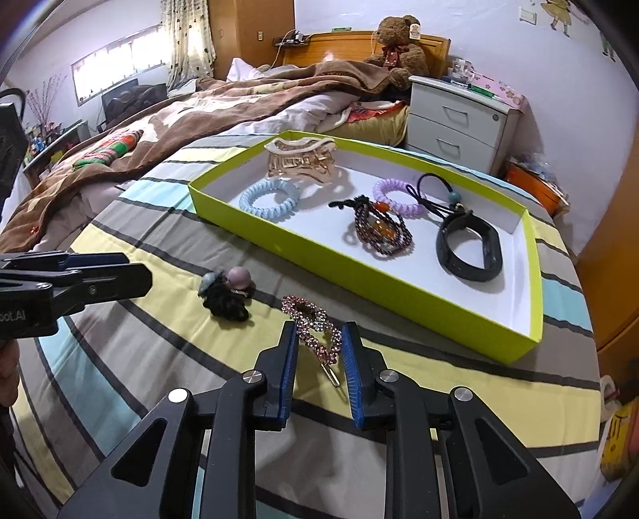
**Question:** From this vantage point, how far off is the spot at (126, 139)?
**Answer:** 55.2 centimetres

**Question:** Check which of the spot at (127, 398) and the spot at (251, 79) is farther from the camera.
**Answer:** the spot at (251, 79)

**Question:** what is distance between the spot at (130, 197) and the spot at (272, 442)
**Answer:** 32.9 centimetres

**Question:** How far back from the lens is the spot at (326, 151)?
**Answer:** 21.3 centimetres

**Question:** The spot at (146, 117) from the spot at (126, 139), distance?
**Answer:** 97.9 centimetres

